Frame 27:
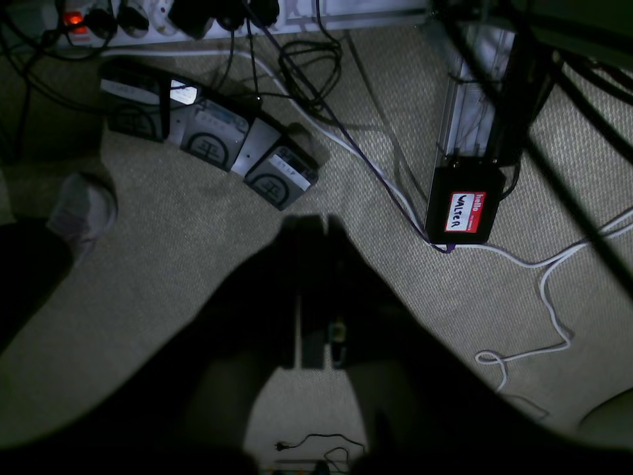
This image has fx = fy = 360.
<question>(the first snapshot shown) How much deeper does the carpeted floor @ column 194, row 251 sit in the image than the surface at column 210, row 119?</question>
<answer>Something like 15.8cm.</answer>
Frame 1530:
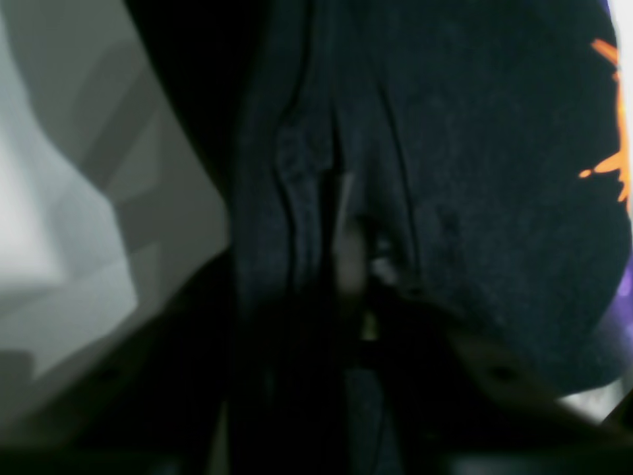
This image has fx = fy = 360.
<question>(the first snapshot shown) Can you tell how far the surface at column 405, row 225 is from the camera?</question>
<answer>Roughly 62.9cm from the viewpoint.</answer>
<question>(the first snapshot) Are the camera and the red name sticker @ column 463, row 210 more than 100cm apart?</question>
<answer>No</answer>
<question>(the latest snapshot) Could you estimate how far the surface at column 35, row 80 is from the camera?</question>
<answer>That's 8.9cm.</answer>
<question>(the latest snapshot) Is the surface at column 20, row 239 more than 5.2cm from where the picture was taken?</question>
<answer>Yes</answer>
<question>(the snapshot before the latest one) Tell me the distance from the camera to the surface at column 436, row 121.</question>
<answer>I'd say 51.6cm.</answer>
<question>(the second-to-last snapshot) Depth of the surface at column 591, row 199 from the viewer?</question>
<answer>The depth is 57.0cm.</answer>
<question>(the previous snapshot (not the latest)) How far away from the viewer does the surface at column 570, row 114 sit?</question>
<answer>That's 50.5cm.</answer>
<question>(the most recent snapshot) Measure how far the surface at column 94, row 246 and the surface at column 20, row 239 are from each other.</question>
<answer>Straight line: 1.6cm.</answer>
